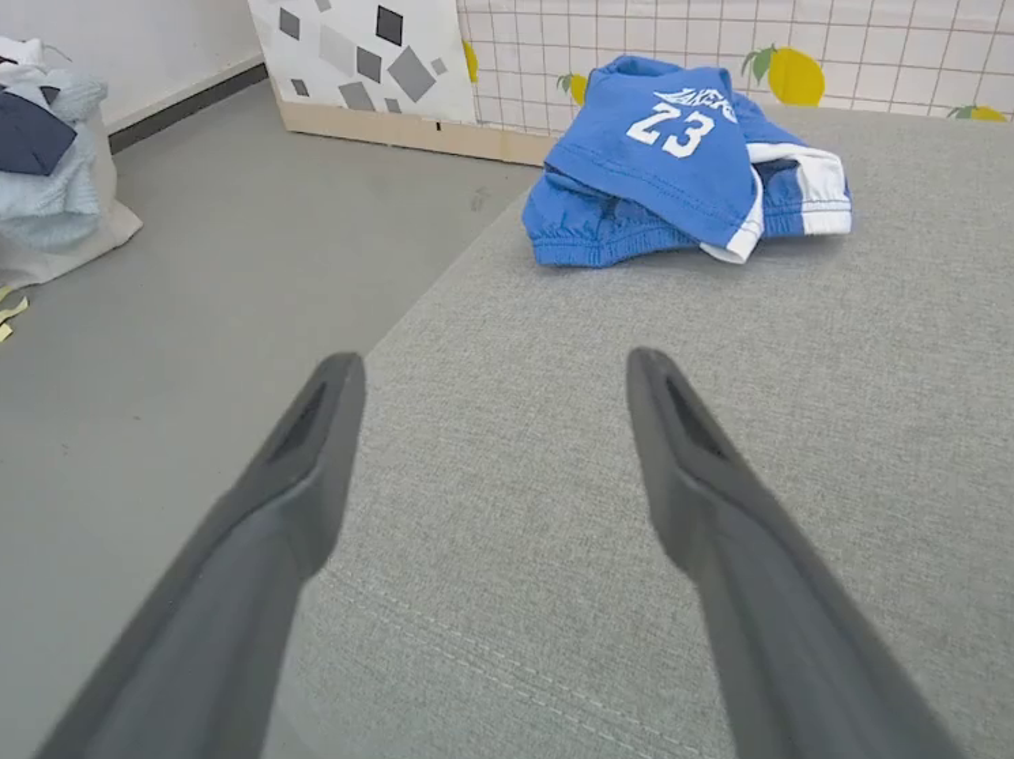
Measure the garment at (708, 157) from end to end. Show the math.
Actual span ≈ 16.1 cm
Endpoints: (544, 163), (831, 154)
Apparent span = √((831 - 544)² + (163 - 154)²) = 287 px
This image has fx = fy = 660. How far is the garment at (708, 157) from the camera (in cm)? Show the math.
Depth = focal length × actual span / apparent span = 660 × 16.1 / 287 = 37.0 cm
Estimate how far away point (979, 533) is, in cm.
23.8
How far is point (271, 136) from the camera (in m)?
1.649
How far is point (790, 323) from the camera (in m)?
0.330
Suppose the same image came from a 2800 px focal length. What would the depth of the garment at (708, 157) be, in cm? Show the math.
Depth = focal length × actual span / apparent span = 2800 × 16.1 / 287 = 157.1 cm
